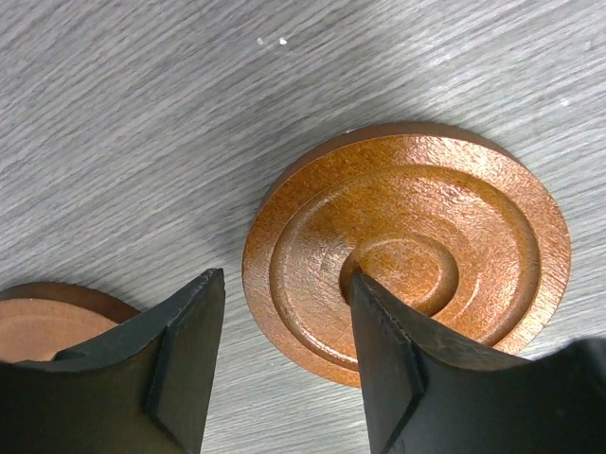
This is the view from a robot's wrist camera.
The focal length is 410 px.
depth at pixel (602, 372) ... 0.034 m
camera depth of pixel (166, 19) ... 0.117 m
pixel (247, 413) depth beyond pixel (35, 267) ... 0.035 m
range to pixel (324, 228) ... 0.139 m
sensor-to-pixel (523, 23) distance ... 0.111 m
camera range to pixel (497, 164) ... 0.122 m
